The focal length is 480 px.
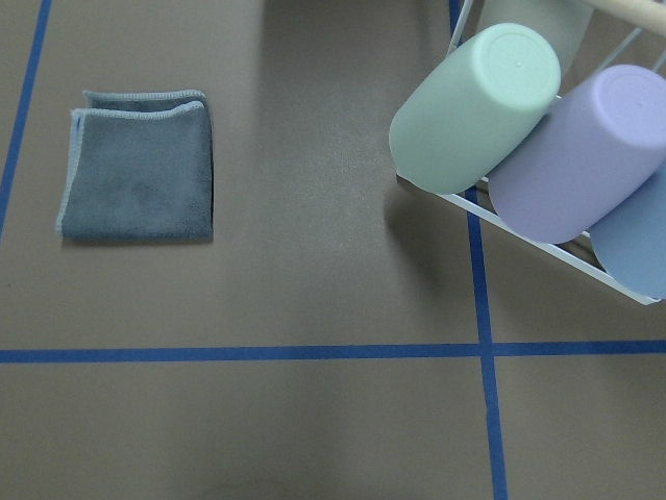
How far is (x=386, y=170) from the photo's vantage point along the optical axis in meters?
0.41

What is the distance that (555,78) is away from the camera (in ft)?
0.85

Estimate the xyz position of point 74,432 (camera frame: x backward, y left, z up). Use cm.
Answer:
(-35.9, 19.3, -13.7)

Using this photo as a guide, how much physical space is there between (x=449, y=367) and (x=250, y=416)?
15.5cm

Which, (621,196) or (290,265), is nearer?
(621,196)

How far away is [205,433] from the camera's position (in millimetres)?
358

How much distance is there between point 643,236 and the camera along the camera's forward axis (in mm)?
292

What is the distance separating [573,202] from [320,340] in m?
0.20

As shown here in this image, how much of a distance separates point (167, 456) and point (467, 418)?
223 mm

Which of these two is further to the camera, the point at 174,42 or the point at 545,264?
the point at 174,42

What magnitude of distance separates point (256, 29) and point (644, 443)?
47.5 centimetres

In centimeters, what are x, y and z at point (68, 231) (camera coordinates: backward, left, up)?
(-39.3, 21.6, 1.5)

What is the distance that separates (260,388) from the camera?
14.43 inches

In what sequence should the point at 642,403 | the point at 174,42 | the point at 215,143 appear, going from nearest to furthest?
1. the point at 642,403
2. the point at 215,143
3. the point at 174,42

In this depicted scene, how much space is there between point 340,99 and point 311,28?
8.2 cm

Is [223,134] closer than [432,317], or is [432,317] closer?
[432,317]

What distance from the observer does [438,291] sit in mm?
385

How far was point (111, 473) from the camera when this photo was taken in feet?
1.15

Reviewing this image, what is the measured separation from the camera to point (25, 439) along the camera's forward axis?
0.36 m

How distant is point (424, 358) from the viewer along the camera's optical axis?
0.37 meters

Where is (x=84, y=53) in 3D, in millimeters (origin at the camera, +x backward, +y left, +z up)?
(-455, 235, 186)

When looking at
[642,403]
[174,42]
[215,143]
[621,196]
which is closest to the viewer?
[621,196]

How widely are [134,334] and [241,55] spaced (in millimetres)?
268
